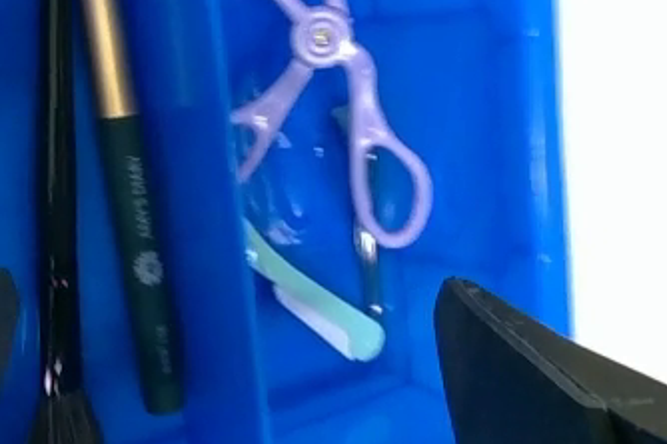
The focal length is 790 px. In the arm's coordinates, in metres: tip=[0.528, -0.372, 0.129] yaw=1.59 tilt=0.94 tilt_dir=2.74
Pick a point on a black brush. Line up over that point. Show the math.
Black brush: pixel (56, 237)
Spot straight below the gripper: (81, 244)
Gap right in the image: about -0.008 m
Gap up in the image: about 0.003 m
Image right, in the arm's axes = (cos(yaw), sin(yaw)) = (cos(1.59), sin(1.59)) = (-0.019, 1.000)
Image up, in the arm's axes = (-sin(yaw), cos(yaw)) = (-1.000, -0.019)
Move = gap right * image right + gap up * image up = -0.008 * (-0.019, 1.000) + 0.003 * (-1.000, -0.019) = (-0.003, -0.008) m
New position = tip + move = (0.528, -0.372) + (-0.003, -0.008) = (0.525, -0.380) m
Length of the move = sqrt((-0.003)^2 + (-0.008)^2) = 0.009 m
Lined up already (within 0.02 m)? 0.009 < 0.02, so yes
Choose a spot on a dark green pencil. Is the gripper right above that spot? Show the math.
Dark green pencil: pixel (136, 259)
Spot straight below the gripper: (81, 244)
Gap right in the image: about 0.016 m
Gap up in the image: about -0.004 m
Image right, in the arm's axes = (cos(yaw), sin(yaw)) = (cos(1.59), sin(1.59)) = (-0.019, 1.000)
Image up, in the arm's axes = (-sin(yaw), cos(yaw)) = (-1.000, -0.019)
Move = gap right * image right + gap up * image up = 0.016 * (-0.019, 1.000) + (-0.004) * (-1.000, -0.019) = (0.004, 0.016) m
New position = tip + move = (0.528, -0.372) + (0.004, 0.016) = (0.532, -0.356) m
Length of the move = sqrt(0.004^2 + 0.016^2) = 0.016 m
Lined up (within 0.02 m)? 0.016 < 0.02, so yes
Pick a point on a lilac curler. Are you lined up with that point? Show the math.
Lilac curler: pixel (322, 37)
Spot straight below the gripper: (81, 244)
Gap right in the image: about 0.066 m
Gap up in the image: about 0.062 m
Image right, in the arm's axes = (cos(yaw), sin(yaw)) = (cos(1.59), sin(1.59)) = (-0.019, 1.000)
Image up, in the arm's axes = (-sin(yaw), cos(yaw)) = (-1.000, -0.019)
Move = gap right * image right + gap up * image up = 0.066 * (-0.019, 1.000) + 0.062 * (-1.000, -0.019) = (-0.063, 0.065) m
New position = tip + move = (0.528, -0.372) + (-0.063, 0.065) = (0.465, -0.307) m
Length of the move = sqrt((-0.063)^2 + 0.065^2) = 0.091 m
Lined up (within 0.02 m)? 0.091 >= 0.02, so no
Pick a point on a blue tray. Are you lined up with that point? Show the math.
Blue tray: pixel (492, 17)
Spot straight below the gripper: (81, 244)
Gap right in the image: about 0.100 m
Gap up in the image: about 0.065 m
Image right, in the arm's axes = (cos(yaw), sin(yaw)) = (cos(1.59), sin(1.59)) = (-0.019, 1.000)
Image up, in the arm's axes = (-sin(yaw), cos(yaw)) = (-1.000, -0.019)
Move = gap right * image right + gap up * image up = 0.100 * (-0.019, 1.000) + 0.065 * (-1.000, -0.019) = (-0.067, 0.099) m
New position = tip + move = (0.528, -0.372) + (-0.067, 0.099) = (0.461, -0.273) m
Length of the move = sqrt((-0.067)^2 + 0.099^2) = 0.120 m
Lined up (within 0.02 m)? 0.120 >= 0.02, so no
